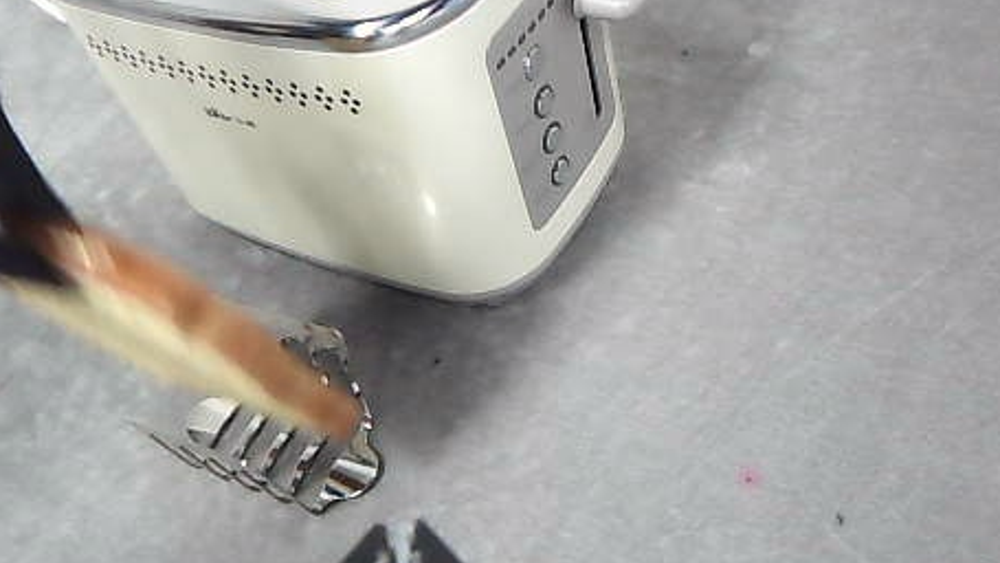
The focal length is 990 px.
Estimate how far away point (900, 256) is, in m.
0.45
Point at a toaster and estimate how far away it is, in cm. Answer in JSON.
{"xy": [350, 36], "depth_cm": 36.7}
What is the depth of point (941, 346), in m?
0.42
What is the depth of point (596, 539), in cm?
41.3
